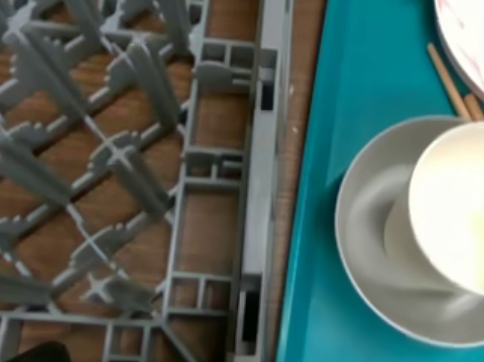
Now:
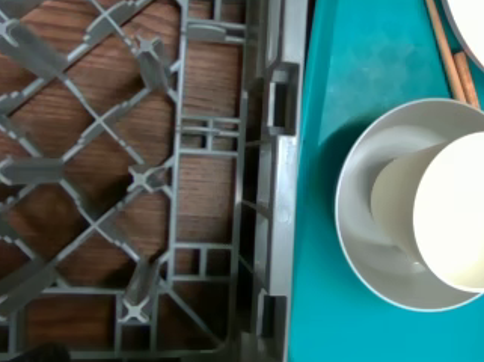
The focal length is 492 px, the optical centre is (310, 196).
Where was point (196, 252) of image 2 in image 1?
[195, 283]
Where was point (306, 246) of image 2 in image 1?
[317, 289]
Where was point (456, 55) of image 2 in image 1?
[465, 97]
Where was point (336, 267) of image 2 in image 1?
[352, 314]
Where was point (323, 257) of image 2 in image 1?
[336, 302]
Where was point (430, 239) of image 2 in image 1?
[433, 233]
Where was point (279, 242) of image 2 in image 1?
[254, 215]
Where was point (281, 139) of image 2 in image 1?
[258, 114]
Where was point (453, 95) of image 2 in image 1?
hidden
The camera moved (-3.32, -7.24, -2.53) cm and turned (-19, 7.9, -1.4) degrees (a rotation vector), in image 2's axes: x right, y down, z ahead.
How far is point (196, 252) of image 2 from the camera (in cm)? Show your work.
Match in image 1: (195, 283)
Lens distortion: small
With the camera's turn undone = (195, 283) rotated by (19, -7.9, 1.4) degrees = (120, 114)
Disparity in y = 114 − 252 = -138 px
Pixels from centre = 114 − 196 = -82 px
Depth = (focal length × move down − pixels from centre × move ahead) ÷ disparity = (492 × (-7.24) − (-82) × (-2.53)) ÷ (-138) = (-3562.08 − 207.46) ÷ (-138) = -3769.54 ÷ (-138) = 27.3 cm
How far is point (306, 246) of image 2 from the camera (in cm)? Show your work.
Match in image 1: (317, 289)
Lens distortion: small
With the camera's turn undone = (317, 289) rotated by (19, -7.9, 1.4) degrees = (248, 123)
Disparity in y = 123 − 246 = -123 px
Pixels from centre = 123 − 196 = -73 px
Depth = (focal length × move down − pixels from centre × move ahead) ÷ disparity = (492 × (-7.24) − (-73) × (-2.53)) ÷ (-123) = (-3562.08 − 184.69) ÷ (-123) = -3746.77 ÷ (-123) = 30.5 cm
